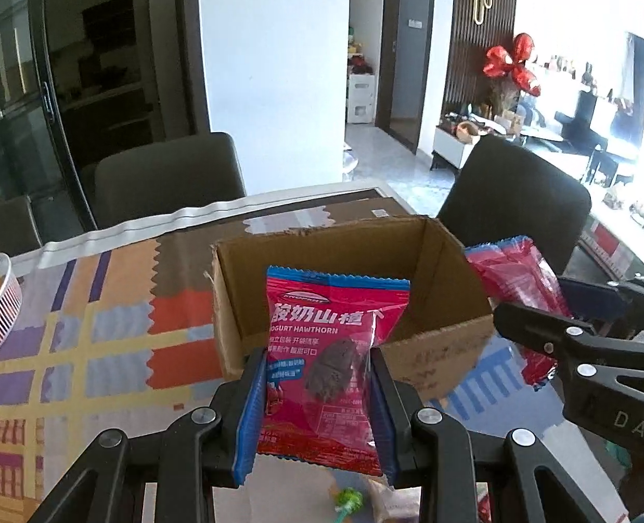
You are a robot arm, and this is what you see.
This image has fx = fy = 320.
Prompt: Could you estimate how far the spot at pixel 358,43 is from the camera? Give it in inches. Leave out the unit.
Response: 129.3

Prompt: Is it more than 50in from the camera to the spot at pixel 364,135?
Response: yep

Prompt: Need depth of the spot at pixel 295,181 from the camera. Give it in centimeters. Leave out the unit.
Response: 152.4

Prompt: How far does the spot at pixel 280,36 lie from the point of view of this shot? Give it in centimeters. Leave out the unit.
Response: 105.8

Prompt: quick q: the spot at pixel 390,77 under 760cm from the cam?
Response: yep

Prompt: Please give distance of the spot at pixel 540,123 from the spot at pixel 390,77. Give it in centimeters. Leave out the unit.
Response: 178.6

